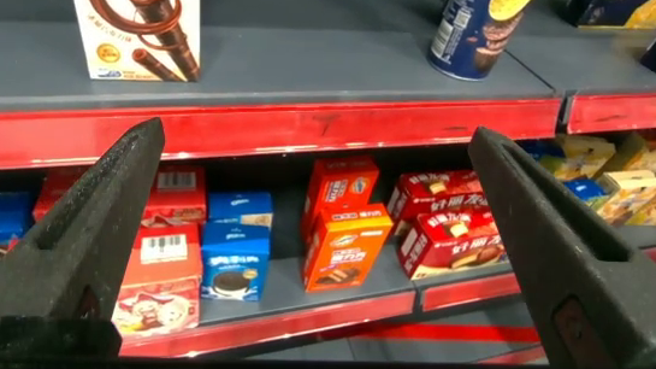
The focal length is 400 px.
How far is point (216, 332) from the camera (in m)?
0.61
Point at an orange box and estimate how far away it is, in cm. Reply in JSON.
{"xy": [346, 238], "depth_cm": 57.9}
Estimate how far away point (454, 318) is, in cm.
104.8
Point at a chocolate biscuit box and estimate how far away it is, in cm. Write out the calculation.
Position in the image: (135, 9)
Edge pixels: (75, 9), (200, 9)
Span in pixels = 200 - 75 = 125 px
Real span ≈ 8.6 cm
Distance = focal length · real span / span in pixels = 400 · 8.6 / 125 = 27.5 cm
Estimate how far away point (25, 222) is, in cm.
53.6
